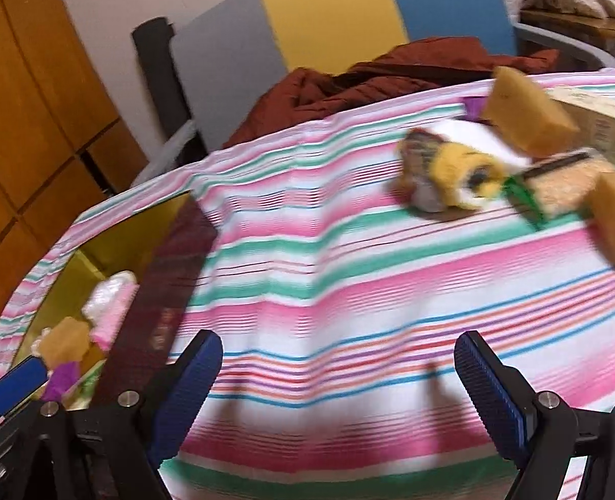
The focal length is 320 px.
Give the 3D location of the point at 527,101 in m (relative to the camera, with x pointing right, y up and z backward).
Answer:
(0.167, 0.116, -0.179)

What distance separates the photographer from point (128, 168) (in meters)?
1.255

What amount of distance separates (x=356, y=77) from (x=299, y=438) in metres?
0.586

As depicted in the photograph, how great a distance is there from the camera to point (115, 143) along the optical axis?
1.186 m

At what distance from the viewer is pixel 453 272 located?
169 mm

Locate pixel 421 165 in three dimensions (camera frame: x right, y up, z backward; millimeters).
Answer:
(75, 56, -193)

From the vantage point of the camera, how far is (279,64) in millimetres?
849

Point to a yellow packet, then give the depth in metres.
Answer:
[462, 178], 0.175 metres

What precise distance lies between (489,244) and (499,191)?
0.055m

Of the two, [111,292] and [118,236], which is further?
[118,236]

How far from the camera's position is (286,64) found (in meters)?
0.846

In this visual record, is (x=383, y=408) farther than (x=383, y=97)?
No

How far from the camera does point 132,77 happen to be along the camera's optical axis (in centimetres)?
112.3

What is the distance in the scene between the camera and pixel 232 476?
0.131m

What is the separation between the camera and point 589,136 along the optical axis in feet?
0.570

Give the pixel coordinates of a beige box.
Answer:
[600,124]

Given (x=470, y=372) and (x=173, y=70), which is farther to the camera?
(x=173, y=70)

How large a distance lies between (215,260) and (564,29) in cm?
121.7

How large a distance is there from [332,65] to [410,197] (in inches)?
31.04
